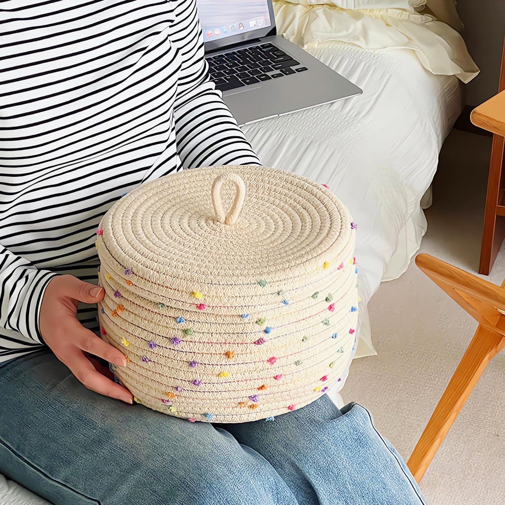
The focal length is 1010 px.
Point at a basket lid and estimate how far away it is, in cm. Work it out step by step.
Location: (224, 228)
Edges: (101, 236), (349, 222)
Size in the image = √((349 − 101)² + (236 − 222)²) = 248 px
Physical size ≈ 22.9 cm
Distance = focal length × physical size / size in the image = 1010 × 22.9 / 248 = 93.3 cm
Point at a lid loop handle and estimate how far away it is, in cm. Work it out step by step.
Location: (236, 201)
Edges: (227, 224), (230, 172)
Size in the image = √((230 − 227)² + (224 − 172)²) = 52 px
Physical size ≈ 4.7 cm
Distance = focal length × physical size / size in the image = 1010 × 4.7 / 52 = 91.3 cm
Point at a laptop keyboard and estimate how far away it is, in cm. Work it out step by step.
Location: (250, 66)
Edges: (208, 71), (305, 66)
Size in the image = √((305 − 208)² + (71 − 66)²) = 97 px
Physical size ≈ 15.9 cm
Distance = focal length × physical size / size in the image = 1010 × 15.9 / 97 = 165.6 cm
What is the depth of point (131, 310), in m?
0.894
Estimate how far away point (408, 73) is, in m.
1.673
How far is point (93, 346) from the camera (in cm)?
92.6
